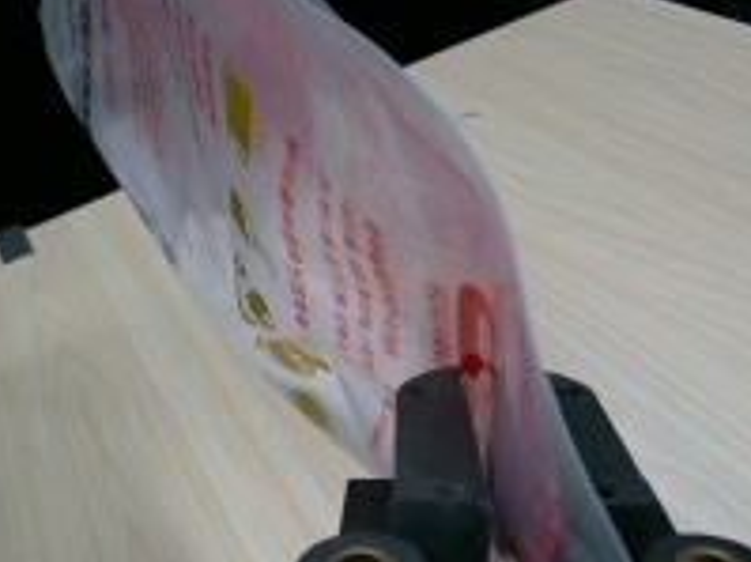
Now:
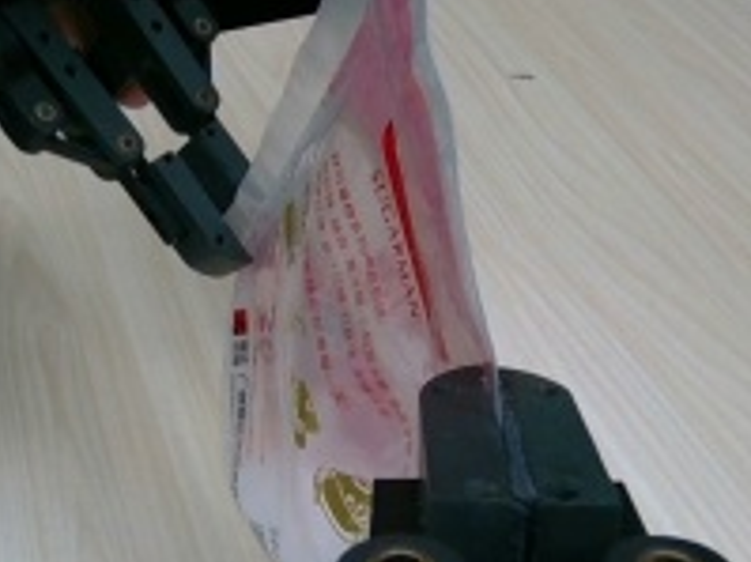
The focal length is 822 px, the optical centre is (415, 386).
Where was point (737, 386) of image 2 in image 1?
[708, 289]
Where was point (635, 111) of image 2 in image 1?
[573, 112]
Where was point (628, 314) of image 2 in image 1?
[594, 260]
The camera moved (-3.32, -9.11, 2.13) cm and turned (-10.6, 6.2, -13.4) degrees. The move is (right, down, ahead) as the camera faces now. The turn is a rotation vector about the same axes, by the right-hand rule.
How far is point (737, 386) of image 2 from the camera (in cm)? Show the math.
Same point in image 1: (708, 289)
Lens distortion: small
Without the rotation = (708, 289) rotated by (10.6, -6.2, 13.4) degrees = (651, 198)
Shift in y = 198 − 386 = -188 px
Pixels from centre = 198 − 386 = -188 px
Depth = (focal length × move down − pixels from centre × move ahead) ÷ shift = (822 × (-9.11) − (-188) × 2.13) ÷ (-188) = (-7488.42 − (-400.44)) ÷ (-188) = -7087.98 ÷ (-188) = 37.7 cm
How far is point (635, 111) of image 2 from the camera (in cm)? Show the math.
Same point in image 1: (573, 112)
Lens distortion: small
Without the rotation = (573, 112) rotated by (10.6, -6.2, 13.4) degrees = (572, -23)
Shift in y = -23 − 111 = -134 px
Pixels from centre = -23 − 386 = -409 px
Depth = (focal length × move down − pixels from centre × move ahead) ÷ shift = (822 × (-9.11) − (-409) × 2.13) ÷ (-134) = (-7488.42 − (-871.17)) ÷ (-134) = -6617.25 ÷ (-134) = 49.4 cm
